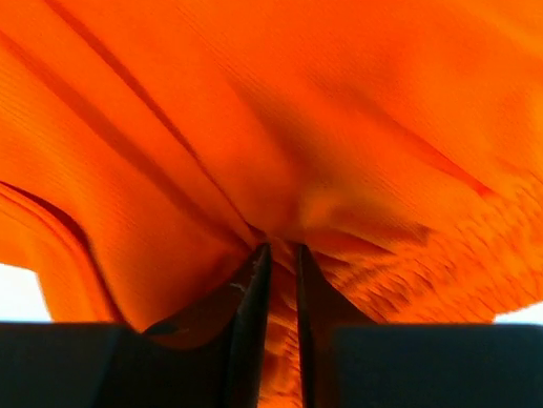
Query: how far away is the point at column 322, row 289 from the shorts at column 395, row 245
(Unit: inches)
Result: Straight line: 2.0 inches.
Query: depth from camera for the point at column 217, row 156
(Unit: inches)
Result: Estimated at 4.8 inches.
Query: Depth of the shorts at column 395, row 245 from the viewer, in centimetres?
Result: Estimated at 13.9 centimetres.
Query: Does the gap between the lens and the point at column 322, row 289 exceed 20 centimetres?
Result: No.
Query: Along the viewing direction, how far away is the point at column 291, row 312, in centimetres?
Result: 14.8 centimetres from the camera.
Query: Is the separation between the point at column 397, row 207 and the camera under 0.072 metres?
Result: No.
